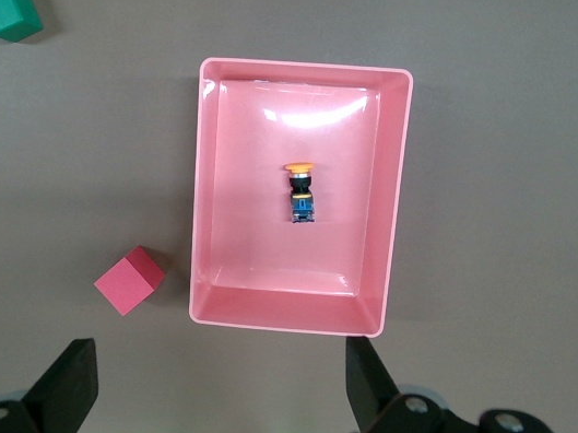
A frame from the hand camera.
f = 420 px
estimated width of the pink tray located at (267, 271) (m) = 0.242
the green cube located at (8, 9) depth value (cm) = 52.9
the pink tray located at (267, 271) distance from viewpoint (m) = 0.611
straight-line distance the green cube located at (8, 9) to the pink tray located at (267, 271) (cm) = 48.5
